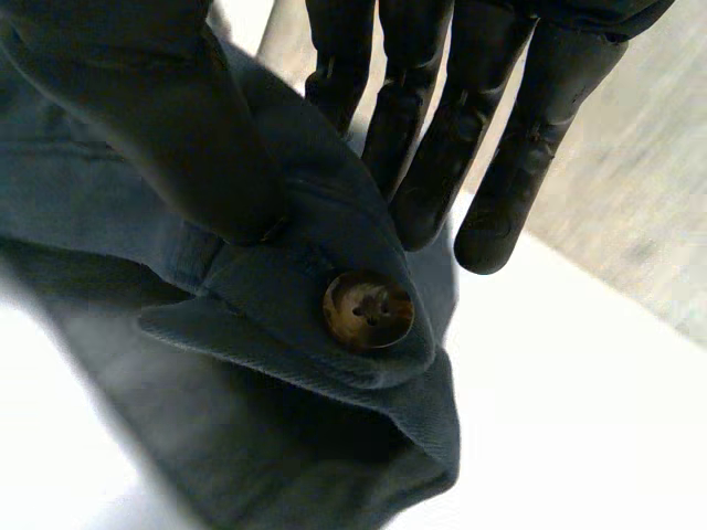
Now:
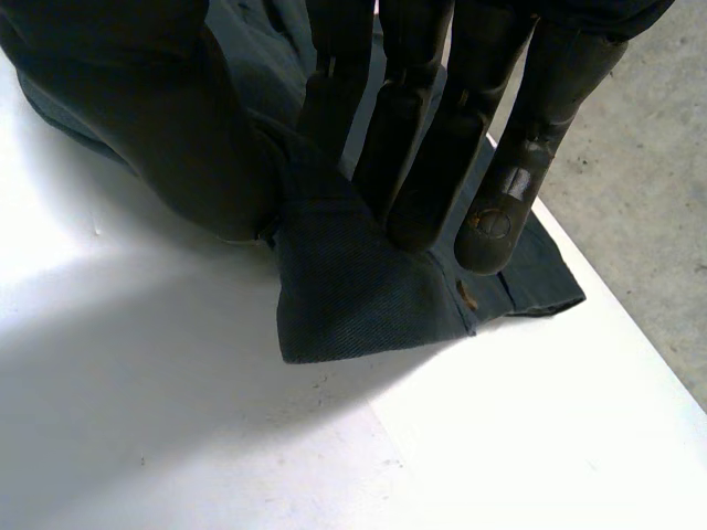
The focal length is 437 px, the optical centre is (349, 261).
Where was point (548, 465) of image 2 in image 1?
out of view
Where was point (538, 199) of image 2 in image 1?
[612, 290]
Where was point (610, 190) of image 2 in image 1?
[690, 264]
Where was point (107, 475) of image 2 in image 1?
out of view
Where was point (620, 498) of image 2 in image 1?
out of view
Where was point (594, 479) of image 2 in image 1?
out of view
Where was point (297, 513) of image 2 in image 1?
out of view
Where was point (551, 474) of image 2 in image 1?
out of view
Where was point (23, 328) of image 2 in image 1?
out of view
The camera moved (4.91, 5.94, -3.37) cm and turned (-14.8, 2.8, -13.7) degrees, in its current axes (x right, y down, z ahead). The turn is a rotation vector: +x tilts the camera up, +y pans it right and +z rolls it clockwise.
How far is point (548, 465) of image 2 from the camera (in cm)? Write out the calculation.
In image 1: out of view, so can't triangulate
Depth by eye ≈ 28.3 cm
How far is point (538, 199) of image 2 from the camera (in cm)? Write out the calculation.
In image 1: (612, 290)
Lens distortion: small
With the camera's turn undone = (612, 290) rotated by (14.8, -2.8, 13.7) degrees = (583, 236)
Disparity in x = 583 − 538 = 45 px
Pixels from centre = 583 − 349 = 234 px
Depth = (focal length × move right − pixels from centre × move ahead) / disparity = (437 × 4.91 − 234 × (-3.37)) / 45 = (2145.67 − (-788.58)) / 45 = 2934.25 / 45 = 65.2 cm
